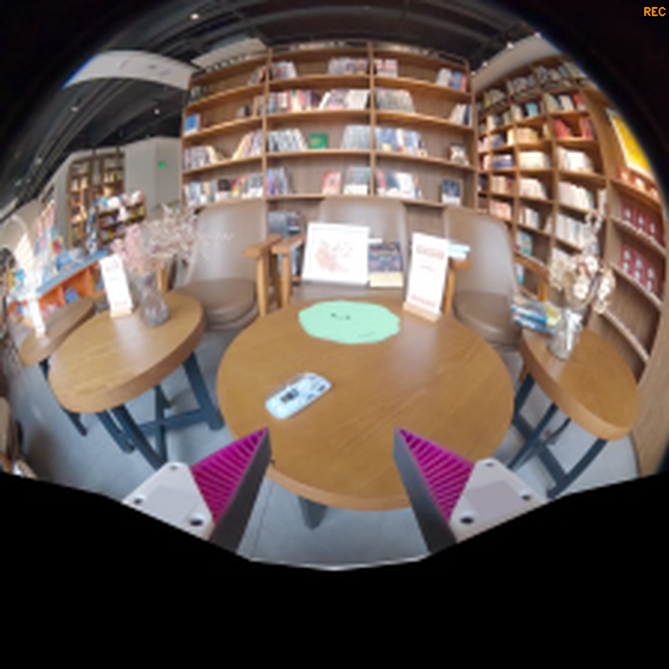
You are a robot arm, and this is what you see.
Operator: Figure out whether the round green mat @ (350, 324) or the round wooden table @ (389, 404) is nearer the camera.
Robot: It looks like the round wooden table is nearer.
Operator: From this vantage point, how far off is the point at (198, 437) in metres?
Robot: It's roughly 0.864 metres from the lens.
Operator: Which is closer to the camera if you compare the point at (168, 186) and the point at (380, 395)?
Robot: That would be the point at (380, 395).
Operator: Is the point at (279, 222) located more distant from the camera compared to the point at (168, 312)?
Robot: yes
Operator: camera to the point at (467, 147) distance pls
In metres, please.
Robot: Around 1.649 metres.
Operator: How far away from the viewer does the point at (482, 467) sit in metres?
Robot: Close to 0.092 metres.
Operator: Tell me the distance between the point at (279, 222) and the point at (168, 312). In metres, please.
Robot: Estimated: 1.663 metres.
